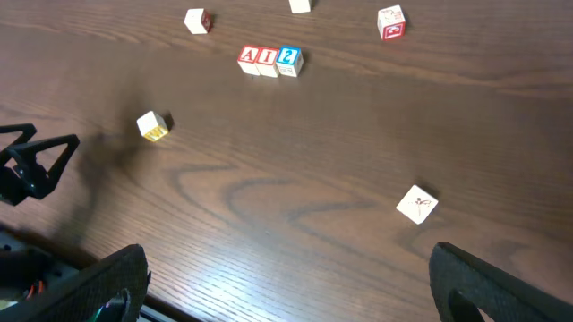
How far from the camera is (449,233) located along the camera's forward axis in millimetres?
327

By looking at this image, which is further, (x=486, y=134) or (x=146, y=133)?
(x=146, y=133)

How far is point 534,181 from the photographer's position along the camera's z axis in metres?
0.323

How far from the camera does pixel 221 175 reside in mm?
418

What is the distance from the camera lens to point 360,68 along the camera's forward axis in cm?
41.9

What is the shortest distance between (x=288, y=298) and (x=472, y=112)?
0.324 metres

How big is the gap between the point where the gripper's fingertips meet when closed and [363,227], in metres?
0.278

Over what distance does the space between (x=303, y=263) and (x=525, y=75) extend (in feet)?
1.193

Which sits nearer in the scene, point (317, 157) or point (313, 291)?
point (313, 291)

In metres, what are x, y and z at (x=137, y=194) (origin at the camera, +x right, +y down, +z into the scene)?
(-0.224, 0.054, 0.442)

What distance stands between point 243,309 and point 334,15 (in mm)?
446

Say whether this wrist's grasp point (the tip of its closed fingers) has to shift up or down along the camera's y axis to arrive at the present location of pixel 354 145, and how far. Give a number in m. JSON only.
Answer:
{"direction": "up", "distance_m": 0.054}

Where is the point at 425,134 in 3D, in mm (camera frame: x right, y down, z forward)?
(181, -32, 368)

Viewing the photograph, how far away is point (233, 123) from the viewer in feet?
1.447

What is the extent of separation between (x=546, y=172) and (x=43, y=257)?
66.7 centimetres

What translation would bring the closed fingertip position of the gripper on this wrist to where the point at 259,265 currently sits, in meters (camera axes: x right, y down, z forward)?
(-0.031, 0.099, 0.271)

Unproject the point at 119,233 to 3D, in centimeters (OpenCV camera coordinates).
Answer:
(-24.4, 10.9, 42.8)

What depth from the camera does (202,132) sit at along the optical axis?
1.472 feet

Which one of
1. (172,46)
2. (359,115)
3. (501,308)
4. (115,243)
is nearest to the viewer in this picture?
(501,308)

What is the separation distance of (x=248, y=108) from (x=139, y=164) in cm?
19.5

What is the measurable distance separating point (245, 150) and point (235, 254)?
14.4 centimetres

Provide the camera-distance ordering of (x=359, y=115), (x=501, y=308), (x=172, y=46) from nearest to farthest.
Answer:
(x=501, y=308)
(x=359, y=115)
(x=172, y=46)

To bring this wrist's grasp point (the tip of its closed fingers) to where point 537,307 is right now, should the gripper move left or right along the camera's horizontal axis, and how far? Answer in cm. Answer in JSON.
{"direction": "right", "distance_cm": 5.1}

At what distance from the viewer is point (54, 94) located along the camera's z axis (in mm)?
559

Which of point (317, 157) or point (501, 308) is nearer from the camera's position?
point (501, 308)

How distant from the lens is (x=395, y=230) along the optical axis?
1.121 feet

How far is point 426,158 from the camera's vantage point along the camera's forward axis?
0.359 metres
